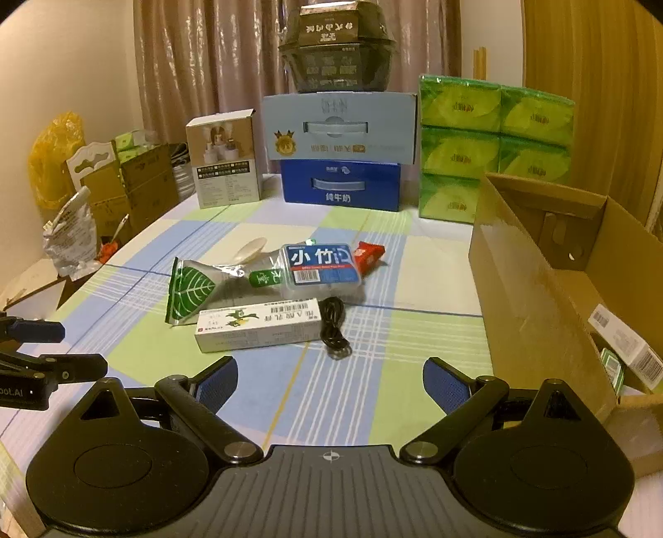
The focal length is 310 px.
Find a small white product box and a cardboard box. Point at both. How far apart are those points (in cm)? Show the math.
Small white product box: at (284, 322), depth ≈ 29.1 cm
Cardboard box: at (346, 126), depth ≈ 47.1 cm
Difference in the image plane ≈ 31.2 cm
Depth difference = 47.1 − 29.1 = 18.0 cm
Total distance = √(difference in the image plane² + depth difference²) = √(31.2² + 18.0²) = 36.0 cm
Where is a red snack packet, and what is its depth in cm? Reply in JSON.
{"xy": [367, 255], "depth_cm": 37.9}
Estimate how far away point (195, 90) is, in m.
1.325
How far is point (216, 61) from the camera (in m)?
1.245
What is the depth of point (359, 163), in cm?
50.9
